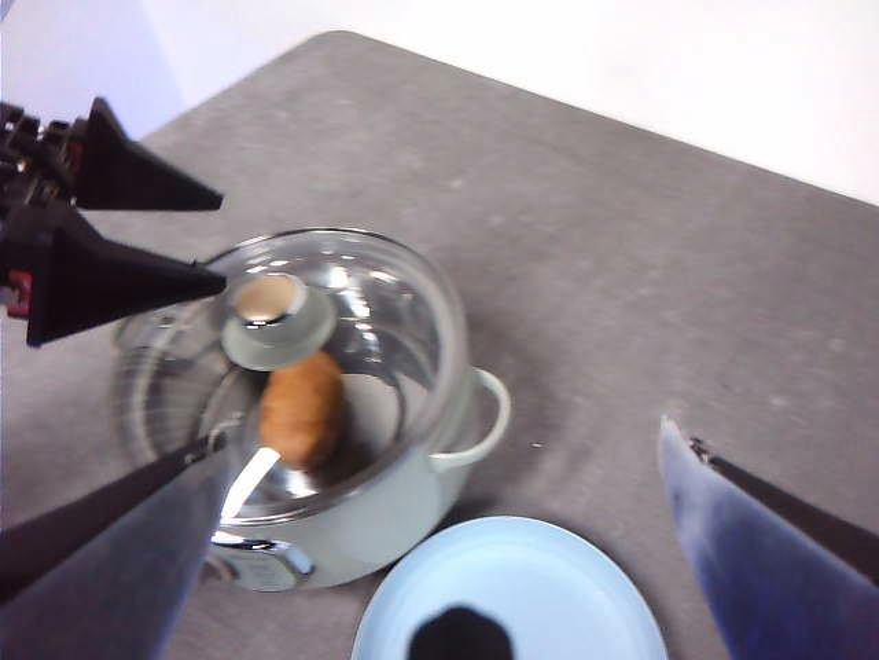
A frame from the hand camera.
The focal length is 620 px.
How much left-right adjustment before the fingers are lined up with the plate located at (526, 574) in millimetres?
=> 10 mm right
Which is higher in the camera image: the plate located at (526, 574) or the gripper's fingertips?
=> the gripper's fingertips
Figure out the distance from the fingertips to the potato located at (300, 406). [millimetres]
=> 319 mm
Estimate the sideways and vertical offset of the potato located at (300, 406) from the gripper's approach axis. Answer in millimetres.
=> 105 mm left; 135 mm down
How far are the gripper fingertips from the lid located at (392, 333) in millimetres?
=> 388 mm
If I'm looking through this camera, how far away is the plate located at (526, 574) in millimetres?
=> 81 mm
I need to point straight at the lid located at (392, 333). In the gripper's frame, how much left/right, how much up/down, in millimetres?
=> 48 mm left; 119 mm down
